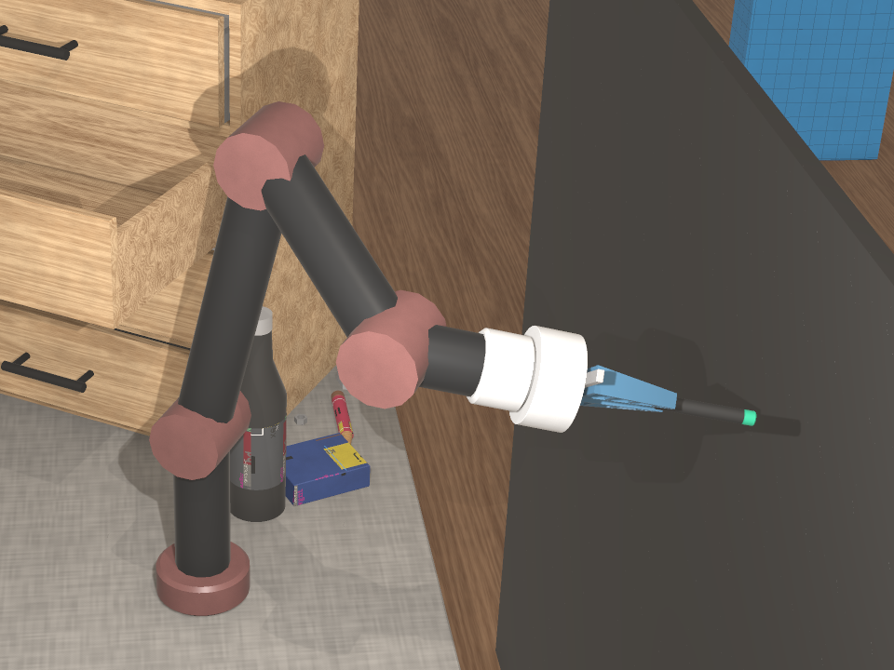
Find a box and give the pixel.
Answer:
[323,469]

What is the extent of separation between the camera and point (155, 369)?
1.986m

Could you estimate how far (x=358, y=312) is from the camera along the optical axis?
58.28 inches

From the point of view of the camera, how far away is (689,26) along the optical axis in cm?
194.7

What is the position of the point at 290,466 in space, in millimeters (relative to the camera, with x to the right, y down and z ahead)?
(-166, 140, 1962)

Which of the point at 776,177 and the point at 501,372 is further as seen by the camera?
the point at 776,177

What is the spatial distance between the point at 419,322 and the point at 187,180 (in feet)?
1.363

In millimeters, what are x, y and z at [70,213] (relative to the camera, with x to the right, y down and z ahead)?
(-340, -110, 1672)

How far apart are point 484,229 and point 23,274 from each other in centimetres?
291.1

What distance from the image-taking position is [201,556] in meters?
1.763

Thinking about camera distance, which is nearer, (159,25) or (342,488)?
(159,25)

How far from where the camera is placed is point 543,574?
2762 mm

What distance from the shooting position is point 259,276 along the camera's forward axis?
160.6 cm

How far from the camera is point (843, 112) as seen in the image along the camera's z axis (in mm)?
5002

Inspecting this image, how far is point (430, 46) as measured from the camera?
567.7cm

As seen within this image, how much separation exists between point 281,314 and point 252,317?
38.5 cm

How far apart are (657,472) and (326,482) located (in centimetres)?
40.7
